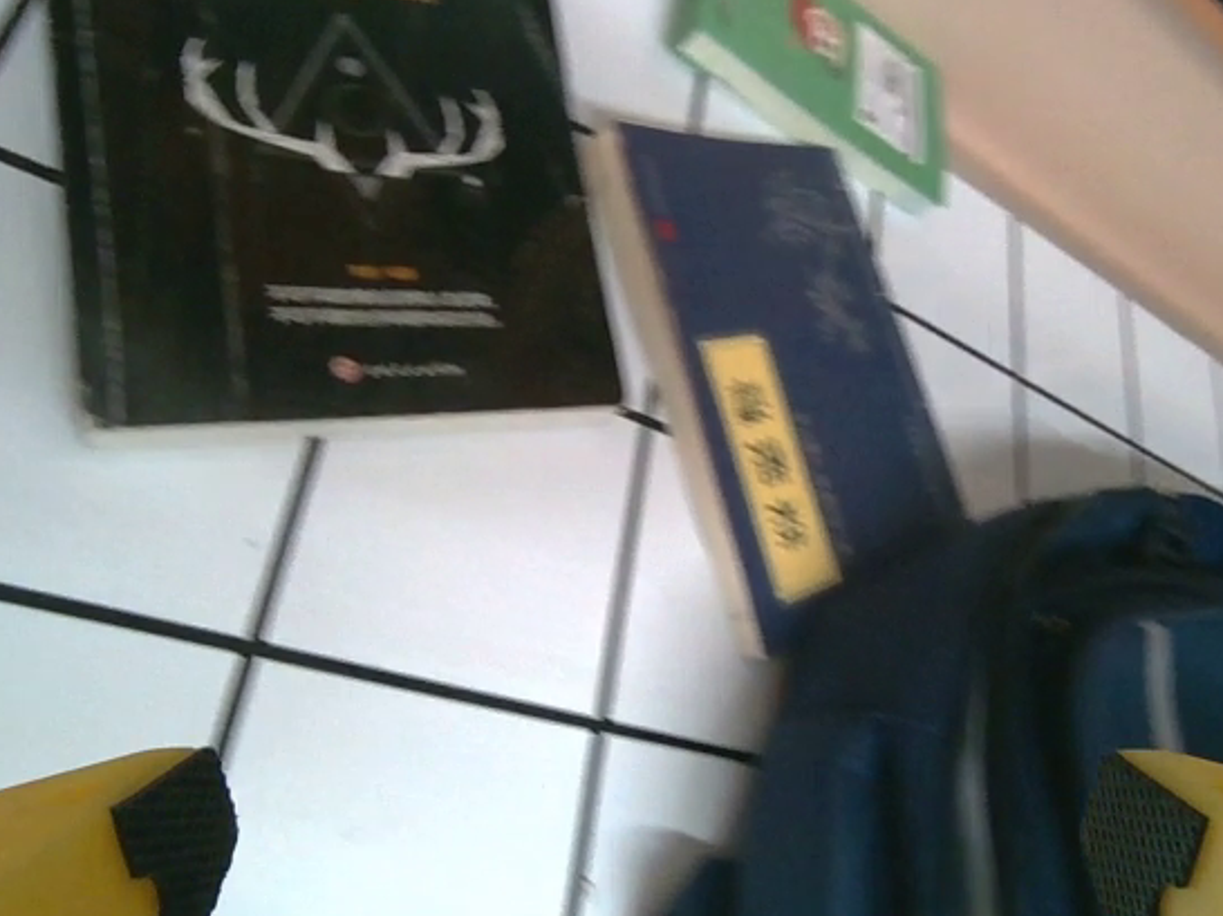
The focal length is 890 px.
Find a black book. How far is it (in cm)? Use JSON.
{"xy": [314, 173], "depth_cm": 24.0}
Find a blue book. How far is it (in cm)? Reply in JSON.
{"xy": [776, 444], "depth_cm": 31.2}
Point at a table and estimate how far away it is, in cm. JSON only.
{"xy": [426, 601], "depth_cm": 24.1}
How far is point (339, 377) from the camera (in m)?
0.230
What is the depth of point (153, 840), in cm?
8.0
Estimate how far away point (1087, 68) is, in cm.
42.0
